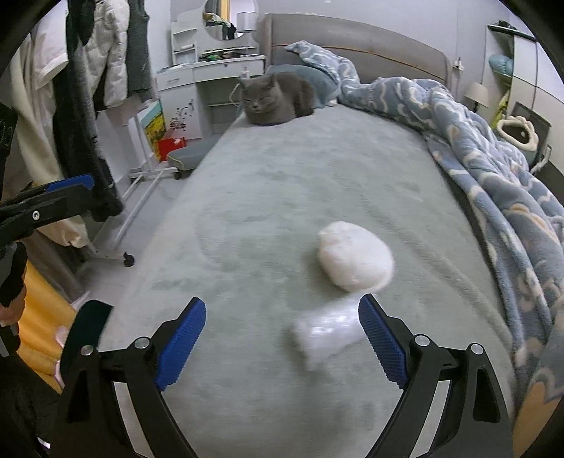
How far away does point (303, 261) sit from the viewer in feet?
0.670

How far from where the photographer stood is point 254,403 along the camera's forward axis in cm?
11.5

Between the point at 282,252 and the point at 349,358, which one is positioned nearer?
the point at 349,358

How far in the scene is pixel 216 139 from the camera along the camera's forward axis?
4.399 ft

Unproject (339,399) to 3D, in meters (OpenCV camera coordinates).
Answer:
(0.040, 0.113, 0.116)

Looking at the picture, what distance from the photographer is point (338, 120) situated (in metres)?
0.578

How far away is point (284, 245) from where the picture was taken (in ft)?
0.719

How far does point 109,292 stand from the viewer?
0.622m

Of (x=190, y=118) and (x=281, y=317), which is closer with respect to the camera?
(x=281, y=317)

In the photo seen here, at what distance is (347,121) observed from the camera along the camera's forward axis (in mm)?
585

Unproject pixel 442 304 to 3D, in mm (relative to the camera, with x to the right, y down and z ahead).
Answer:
(160, 67, 164)

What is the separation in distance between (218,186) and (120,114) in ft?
3.308

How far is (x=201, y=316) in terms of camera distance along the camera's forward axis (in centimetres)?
10.4

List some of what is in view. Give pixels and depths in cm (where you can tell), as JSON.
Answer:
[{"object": "rack", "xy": [142, 140], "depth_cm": 102.1}, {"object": "white crumpled wad", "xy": [354, 259], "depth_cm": 16.2}, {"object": "clear plastic wrapper", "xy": [324, 333]}, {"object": "grey bed", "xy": [282, 183], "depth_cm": 30.3}]

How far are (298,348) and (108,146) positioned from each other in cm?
135.0

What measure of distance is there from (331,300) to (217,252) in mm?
119

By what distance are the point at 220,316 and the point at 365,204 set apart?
0.731 ft

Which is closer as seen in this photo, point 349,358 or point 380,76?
point 349,358
